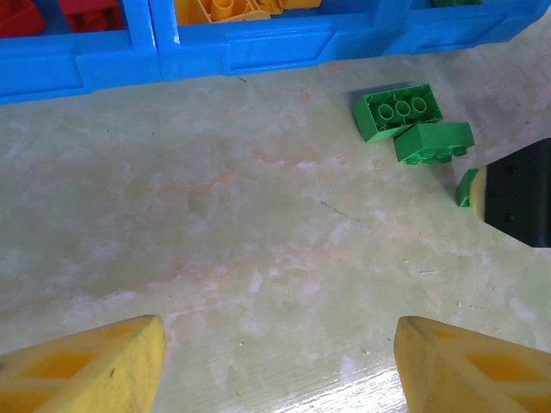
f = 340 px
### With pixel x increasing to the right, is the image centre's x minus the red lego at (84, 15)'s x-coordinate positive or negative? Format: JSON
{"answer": "positive"}

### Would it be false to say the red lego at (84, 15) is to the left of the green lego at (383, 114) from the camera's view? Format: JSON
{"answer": "no"}

